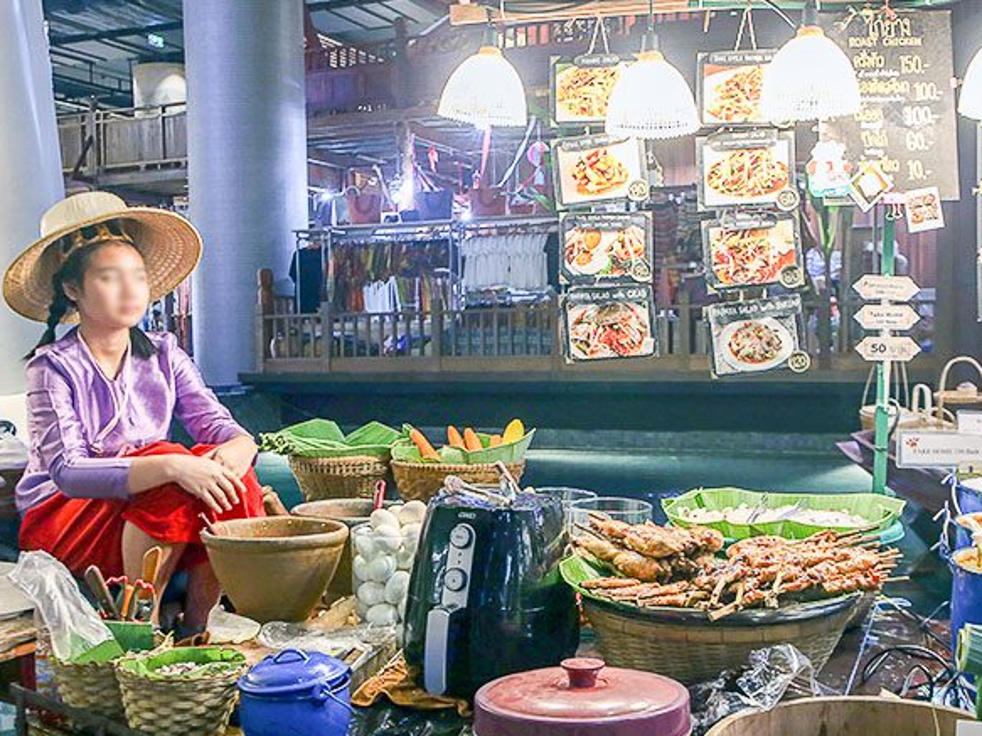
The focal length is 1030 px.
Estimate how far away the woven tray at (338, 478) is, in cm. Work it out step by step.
Endpoints: (292, 473), (389, 473)
Actual span ≈ 37.7 cm
Span in pixels = 389 - 292 = 97 px
Depth = focal length * actual span / span in pixels = 1030 * 37.7 / 97 = 400.3 cm
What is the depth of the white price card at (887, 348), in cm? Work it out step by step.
Endpoints: (854, 348), (920, 349)
Actual span ≈ 26.4 cm
Span in pixels = sqrt((920 - 854)^2 + (349 - 348)^2) = 66 px
Depth = focal length * actual span / span in pixels = 1030 * 26.4 / 66 = 412.0 cm
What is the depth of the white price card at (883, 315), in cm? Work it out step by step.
Endpoints: (854, 316), (919, 318)
Actual span ≈ 26.0 cm
Span in pixels = sqrt((919 - 854)^2 + (318 - 316)^2) = 65 px
Depth = focal length * actual span / span in pixels = 1030 * 26.0 / 65 = 412.0 cm
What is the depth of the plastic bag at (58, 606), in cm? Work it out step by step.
Endpoints: (33, 551), (91, 662)
Actual span ≈ 30.6 cm
Span in pixels = sqrt((91 - 33)^2 + (662 - 551)^2) = 125 px
Depth = focal length * actual span / span in pixels = 1030 * 30.6 / 125 = 252.1 cm
